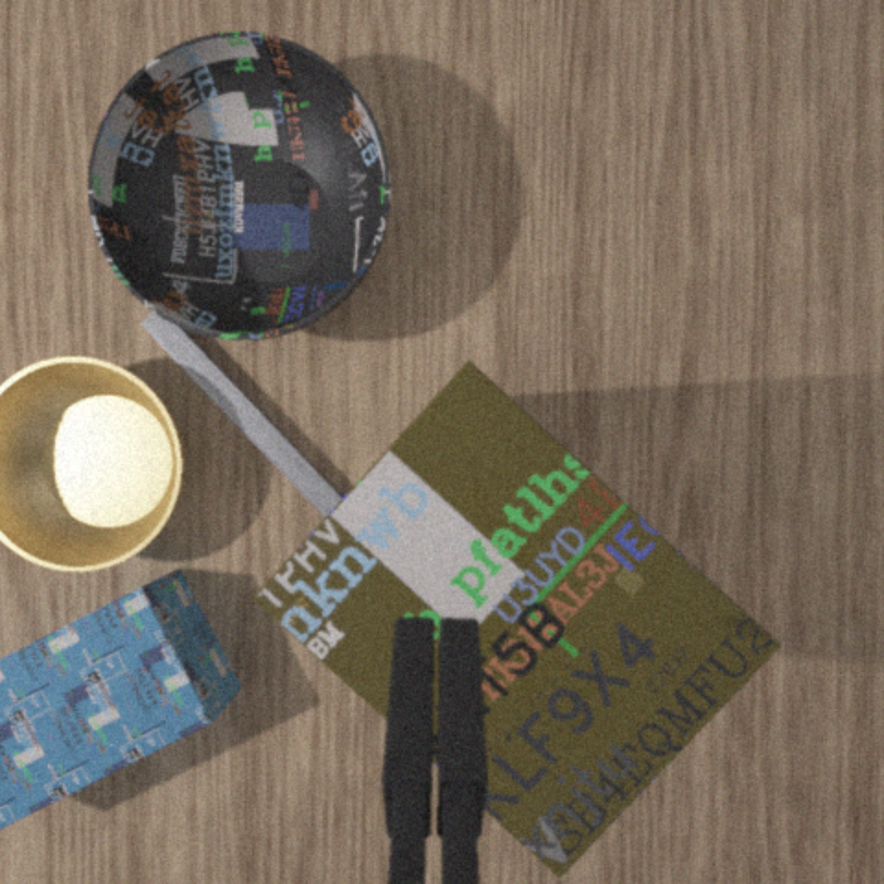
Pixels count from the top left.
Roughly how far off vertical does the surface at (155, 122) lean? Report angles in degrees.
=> Around 30 degrees.
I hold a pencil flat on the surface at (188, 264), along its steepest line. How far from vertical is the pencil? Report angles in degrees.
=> Around 53 degrees.
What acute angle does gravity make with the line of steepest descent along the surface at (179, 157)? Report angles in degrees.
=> Around 50 degrees.
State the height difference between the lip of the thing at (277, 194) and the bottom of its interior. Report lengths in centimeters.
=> Around 5 cm.
